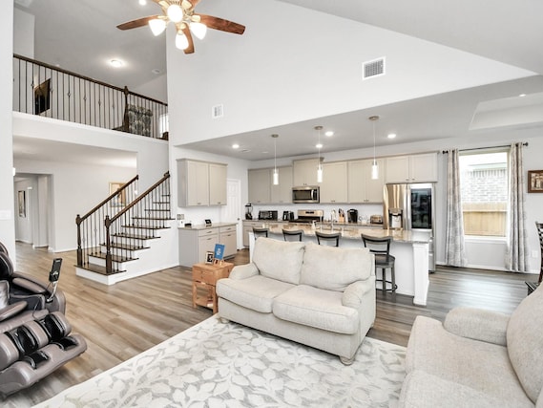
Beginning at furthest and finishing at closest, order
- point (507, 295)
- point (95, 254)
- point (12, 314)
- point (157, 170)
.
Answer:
point (157, 170) > point (95, 254) > point (507, 295) > point (12, 314)

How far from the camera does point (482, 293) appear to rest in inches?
172

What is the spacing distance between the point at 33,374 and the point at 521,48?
491 cm

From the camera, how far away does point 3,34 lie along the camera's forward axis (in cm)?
339

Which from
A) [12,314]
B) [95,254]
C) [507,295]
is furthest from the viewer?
[95,254]

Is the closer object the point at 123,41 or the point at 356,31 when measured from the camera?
the point at 356,31

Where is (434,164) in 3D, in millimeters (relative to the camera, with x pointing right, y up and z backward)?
(3490, 843, -5879)

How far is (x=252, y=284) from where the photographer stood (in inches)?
126

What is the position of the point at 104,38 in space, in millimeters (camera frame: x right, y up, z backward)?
(-4368, 4304, -6678)

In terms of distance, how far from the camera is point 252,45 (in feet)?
15.6

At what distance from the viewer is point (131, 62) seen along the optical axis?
788 cm

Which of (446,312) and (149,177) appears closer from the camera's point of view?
(446,312)

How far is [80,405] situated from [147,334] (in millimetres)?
1054

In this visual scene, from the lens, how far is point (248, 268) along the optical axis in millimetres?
3526

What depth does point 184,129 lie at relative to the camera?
584 cm

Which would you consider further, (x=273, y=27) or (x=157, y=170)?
(x=157, y=170)

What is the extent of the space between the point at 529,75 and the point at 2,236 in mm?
6533

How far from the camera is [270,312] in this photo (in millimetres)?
2829

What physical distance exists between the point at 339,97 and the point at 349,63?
1.53 feet

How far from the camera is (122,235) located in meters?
6.04

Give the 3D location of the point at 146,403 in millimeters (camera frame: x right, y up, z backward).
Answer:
(-948, -1504, -1949)

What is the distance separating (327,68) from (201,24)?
1.86 m

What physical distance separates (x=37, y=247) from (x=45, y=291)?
8225 mm
